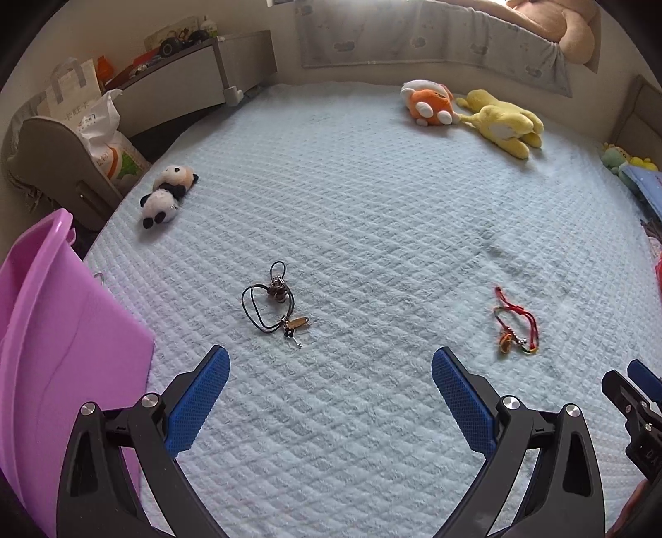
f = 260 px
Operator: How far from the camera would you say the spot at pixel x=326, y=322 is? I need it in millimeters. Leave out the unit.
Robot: 243
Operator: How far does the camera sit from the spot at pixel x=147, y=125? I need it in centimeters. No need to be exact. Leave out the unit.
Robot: 53
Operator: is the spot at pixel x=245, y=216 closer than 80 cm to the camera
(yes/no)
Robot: Yes
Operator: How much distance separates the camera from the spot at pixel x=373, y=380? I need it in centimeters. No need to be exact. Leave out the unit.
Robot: 21
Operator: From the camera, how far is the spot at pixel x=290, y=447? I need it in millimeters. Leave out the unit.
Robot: 179
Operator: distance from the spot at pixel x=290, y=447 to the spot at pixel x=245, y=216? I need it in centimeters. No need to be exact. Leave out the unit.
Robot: 29
